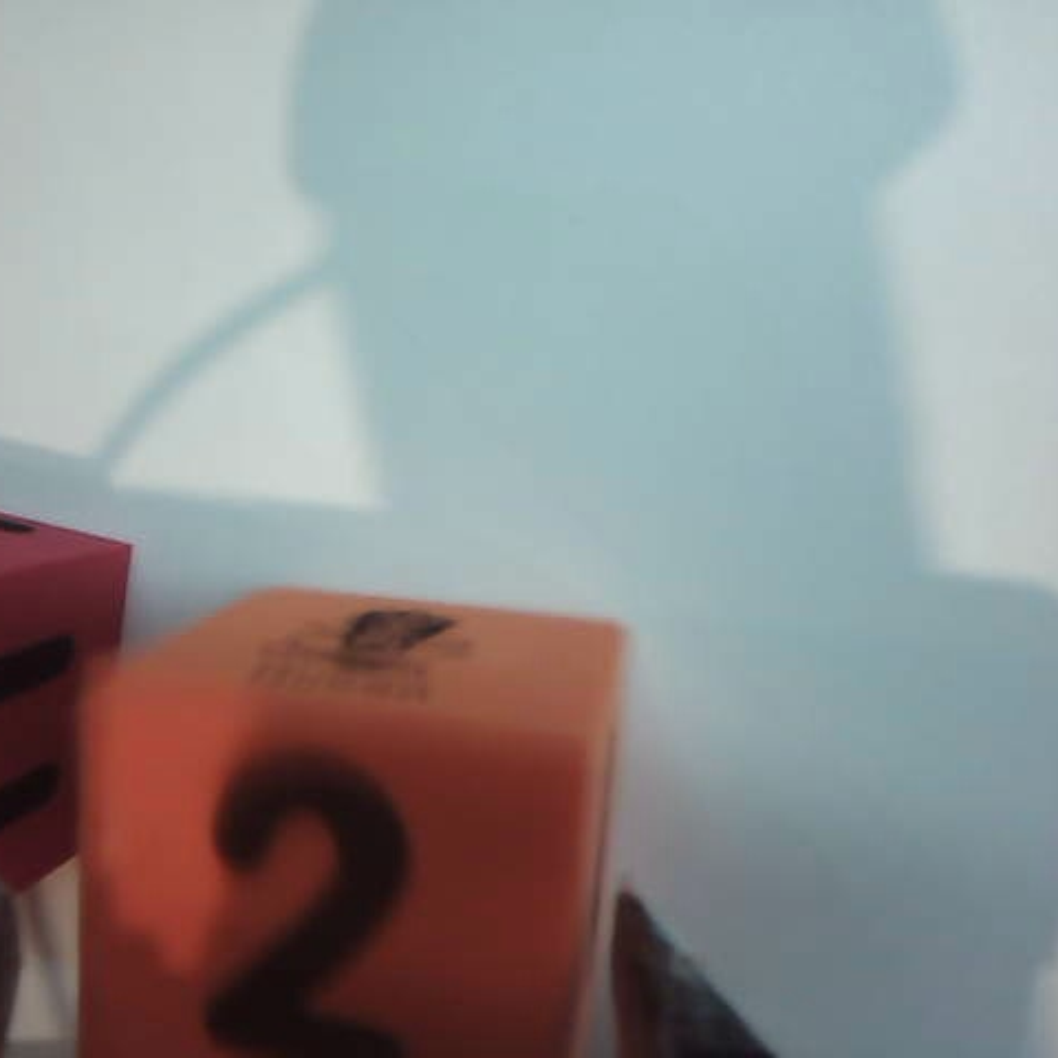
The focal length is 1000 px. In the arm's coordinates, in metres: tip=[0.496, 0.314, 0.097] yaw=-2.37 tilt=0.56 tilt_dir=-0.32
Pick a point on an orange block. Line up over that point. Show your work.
Orange block: pixel (351, 818)
Where the gripper would land: (311, 915)
Gap right in the image ≈ 0.005 m
Gap up in the image ≈ 0.011 m
Image right, in the arm's axes = (cos(yaw), sin(yaw)) = (cos(-2.37), sin(-2.37)) = (-0.717, -0.697)
Image up, in the arm's axes = (-sin(yaw), cos(yaw)) = (0.697, -0.717)
Move = gap right × image right + gap up × image up = 0.005 × (-0.717, -0.697) + 0.011 × (0.697, -0.717) = (0.004, -0.011) m
Goal = tip + move = (0.496, 0.314) + (0.004, -0.011) = (0.500, 0.303) m
Length of the move = √(0.004² + (-0.011)²) = 0.012 m
Already lined up (within 0.02 m)? 0.012 < 0.02, so yes
